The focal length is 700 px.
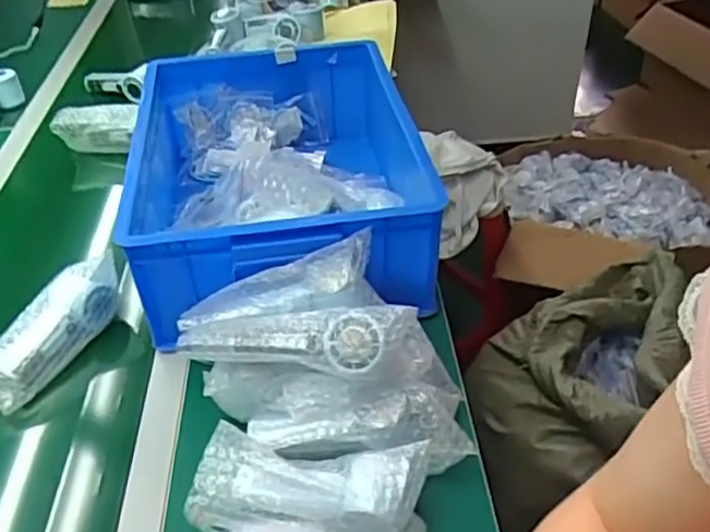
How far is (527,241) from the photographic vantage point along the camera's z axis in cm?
146.5

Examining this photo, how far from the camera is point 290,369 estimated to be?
682mm

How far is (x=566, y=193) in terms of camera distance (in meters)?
1.62

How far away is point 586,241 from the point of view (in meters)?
1.46

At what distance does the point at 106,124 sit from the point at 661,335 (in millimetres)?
933

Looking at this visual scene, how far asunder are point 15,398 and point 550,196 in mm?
1221

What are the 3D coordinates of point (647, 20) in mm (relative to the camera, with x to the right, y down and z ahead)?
(995, -838, 2389)

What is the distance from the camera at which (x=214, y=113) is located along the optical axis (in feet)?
3.52

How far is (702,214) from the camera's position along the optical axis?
61.97 inches

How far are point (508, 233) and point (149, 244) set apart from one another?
3.121 feet

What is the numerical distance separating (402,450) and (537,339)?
537 millimetres

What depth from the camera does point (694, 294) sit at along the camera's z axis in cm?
30.5

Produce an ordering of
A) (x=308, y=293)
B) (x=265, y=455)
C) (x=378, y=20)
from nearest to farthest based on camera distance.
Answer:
1. (x=265, y=455)
2. (x=308, y=293)
3. (x=378, y=20)

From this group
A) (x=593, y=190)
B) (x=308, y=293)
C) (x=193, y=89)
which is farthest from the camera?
(x=593, y=190)

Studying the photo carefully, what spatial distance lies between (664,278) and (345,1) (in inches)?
31.52

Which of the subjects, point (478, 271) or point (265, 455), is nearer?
point (265, 455)

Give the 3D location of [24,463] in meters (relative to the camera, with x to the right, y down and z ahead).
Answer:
(-0.522, 0.313, 1.093)

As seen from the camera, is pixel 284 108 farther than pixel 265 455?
Yes

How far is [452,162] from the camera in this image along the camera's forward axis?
1.24m

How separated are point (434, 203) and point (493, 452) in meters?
0.49

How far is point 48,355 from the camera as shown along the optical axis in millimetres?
771

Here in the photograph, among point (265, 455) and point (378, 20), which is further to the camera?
point (378, 20)

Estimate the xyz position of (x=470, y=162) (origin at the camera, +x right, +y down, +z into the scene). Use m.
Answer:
(0.207, -0.184, 1.250)
